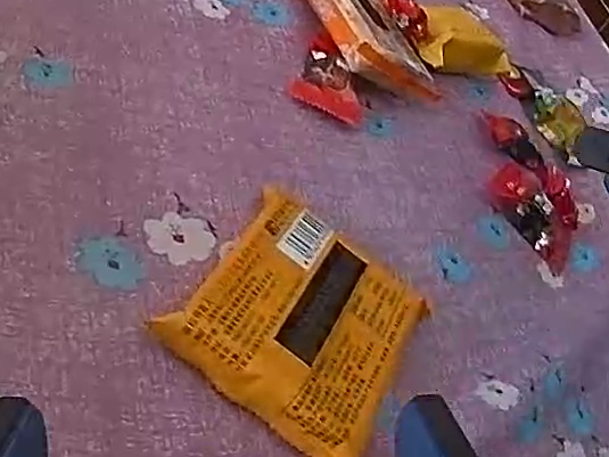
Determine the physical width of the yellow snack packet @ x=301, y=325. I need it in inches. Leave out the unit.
2.7

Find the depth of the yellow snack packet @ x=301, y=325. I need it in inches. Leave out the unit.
8.8

